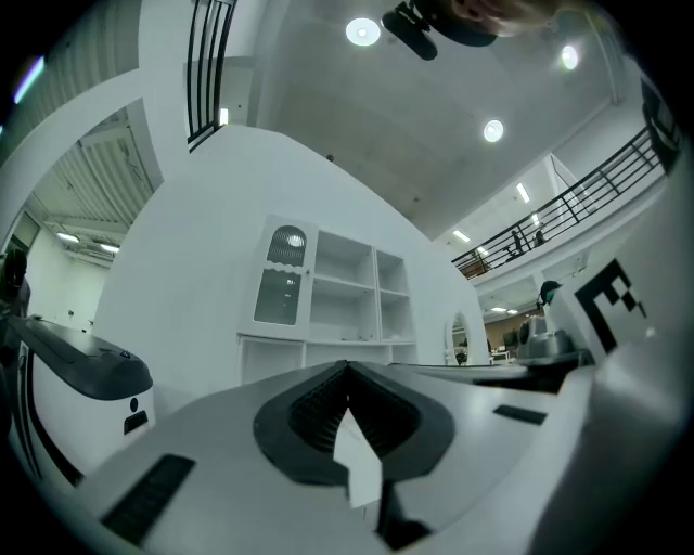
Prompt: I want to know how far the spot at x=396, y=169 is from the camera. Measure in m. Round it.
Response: 4.29 metres

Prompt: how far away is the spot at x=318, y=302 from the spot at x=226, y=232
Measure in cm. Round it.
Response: 79 centimetres

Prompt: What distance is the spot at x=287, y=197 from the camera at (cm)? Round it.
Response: 129 centimetres

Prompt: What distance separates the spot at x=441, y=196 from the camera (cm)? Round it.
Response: 470 centimetres

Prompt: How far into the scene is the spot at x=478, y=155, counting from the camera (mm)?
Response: 3200 millimetres

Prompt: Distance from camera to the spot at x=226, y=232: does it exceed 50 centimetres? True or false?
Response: true

